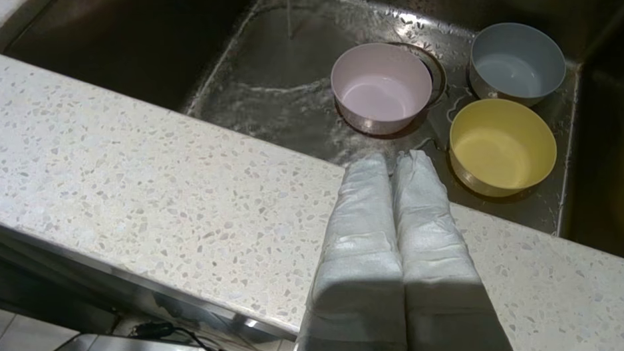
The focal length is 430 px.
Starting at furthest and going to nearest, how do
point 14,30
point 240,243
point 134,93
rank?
1. point 134,93
2. point 14,30
3. point 240,243

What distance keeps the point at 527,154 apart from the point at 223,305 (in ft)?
1.367

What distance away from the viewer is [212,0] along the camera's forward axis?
0.568 metres

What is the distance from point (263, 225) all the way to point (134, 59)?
0.310m

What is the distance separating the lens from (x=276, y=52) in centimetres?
61.4

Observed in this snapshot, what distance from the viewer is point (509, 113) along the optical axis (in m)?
0.505

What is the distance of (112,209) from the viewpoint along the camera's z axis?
0.812 feet

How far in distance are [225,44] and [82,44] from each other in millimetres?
250

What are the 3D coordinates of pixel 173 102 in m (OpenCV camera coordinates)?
(-0.169, -0.089, 0.546)

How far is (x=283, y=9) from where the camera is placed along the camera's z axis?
0.659 m

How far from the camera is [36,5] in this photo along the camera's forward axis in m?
0.348

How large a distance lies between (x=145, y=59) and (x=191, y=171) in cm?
27.4

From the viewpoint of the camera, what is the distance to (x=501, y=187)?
1.480 ft

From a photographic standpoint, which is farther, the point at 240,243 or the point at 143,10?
the point at 143,10

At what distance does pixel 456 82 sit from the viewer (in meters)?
0.578

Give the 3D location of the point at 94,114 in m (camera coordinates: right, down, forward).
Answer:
(-0.136, -0.038, 0.281)

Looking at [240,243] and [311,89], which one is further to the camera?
[311,89]
